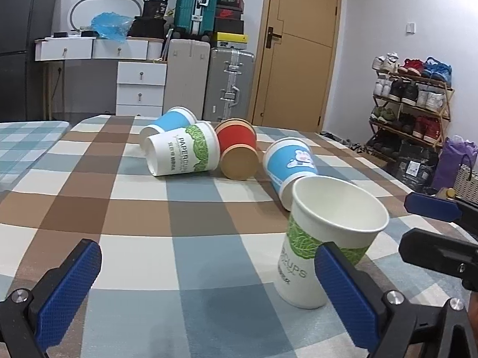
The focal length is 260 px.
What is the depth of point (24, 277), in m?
0.17
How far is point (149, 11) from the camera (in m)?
1.65
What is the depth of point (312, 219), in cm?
15.0
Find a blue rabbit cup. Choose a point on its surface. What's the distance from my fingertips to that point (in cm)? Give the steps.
Where the fingertips would meet: at (208, 237), depth ≈ 13.1 cm
Blue rabbit cup: at (291, 166), depth ≈ 31.6 cm
Forward = object depth − fingertip depth = 31.6 − 13.1 = 18.5 cm
Right of the fingertips ≈ 10.5 cm
Down from the fingertips ≈ -3.9 cm
Distance = √(forward² + right² + down²) = √(18.5² + 10.5² + (-3.9)²) = 21.6 cm
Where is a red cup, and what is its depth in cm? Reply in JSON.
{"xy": [238, 152], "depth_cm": 37.5}
